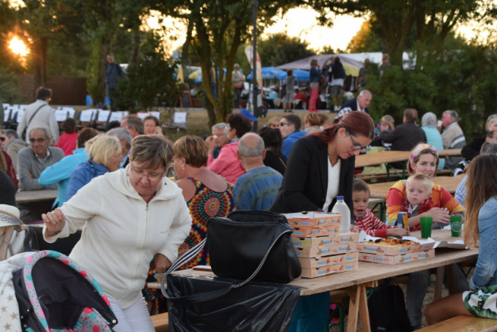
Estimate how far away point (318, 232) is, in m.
3.371
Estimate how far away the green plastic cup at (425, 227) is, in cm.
457.0
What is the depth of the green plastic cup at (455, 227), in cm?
478.5
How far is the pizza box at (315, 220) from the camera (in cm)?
340.2
